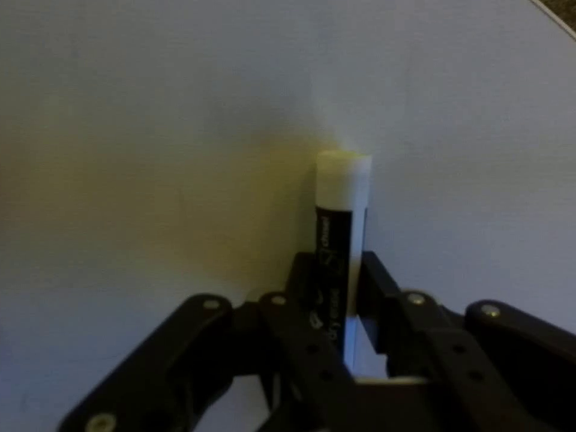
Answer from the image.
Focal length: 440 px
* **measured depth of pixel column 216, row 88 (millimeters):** 147
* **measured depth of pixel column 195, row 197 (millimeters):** 156
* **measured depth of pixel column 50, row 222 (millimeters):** 148
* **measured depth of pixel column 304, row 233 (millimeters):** 166
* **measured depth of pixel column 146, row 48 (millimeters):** 140
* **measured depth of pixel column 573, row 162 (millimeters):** 177
